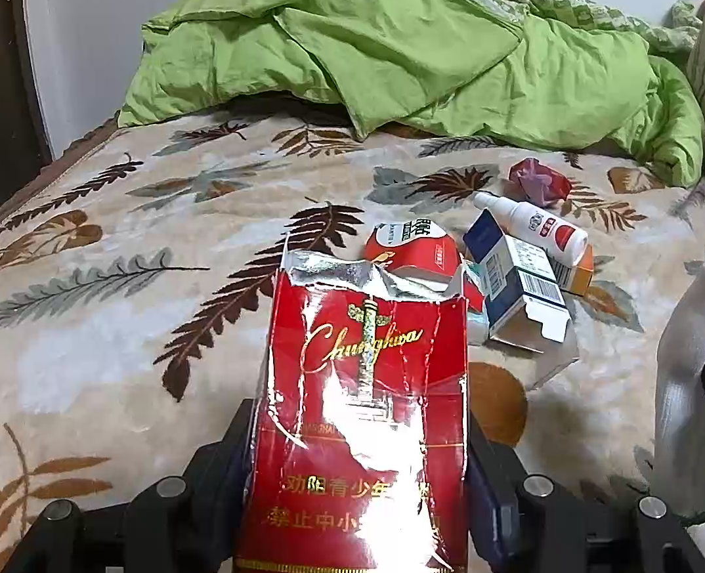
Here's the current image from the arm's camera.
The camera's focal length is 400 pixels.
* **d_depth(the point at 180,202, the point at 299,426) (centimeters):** 29
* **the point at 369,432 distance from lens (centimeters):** 9
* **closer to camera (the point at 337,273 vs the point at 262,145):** point at 337,273
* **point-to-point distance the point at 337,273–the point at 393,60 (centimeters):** 51
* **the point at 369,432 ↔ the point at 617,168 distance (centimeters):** 66
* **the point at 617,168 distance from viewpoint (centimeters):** 54
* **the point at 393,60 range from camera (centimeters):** 51
